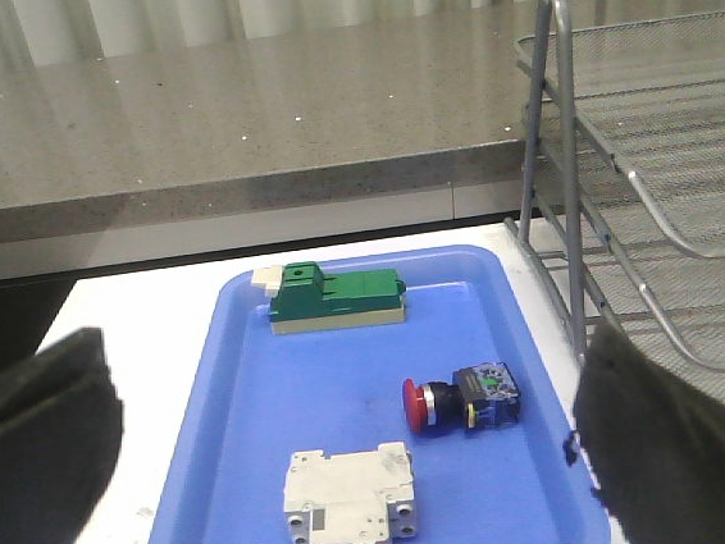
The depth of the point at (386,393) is 48.8 centimeters.
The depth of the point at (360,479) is 38.1 centimeters.
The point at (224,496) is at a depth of 42.6 centimeters.
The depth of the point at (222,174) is 64.4 centimeters.
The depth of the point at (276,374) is 52.0 centimeters.
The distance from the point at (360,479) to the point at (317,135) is 43.2 centimeters.
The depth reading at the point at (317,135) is 70.7 centimeters.
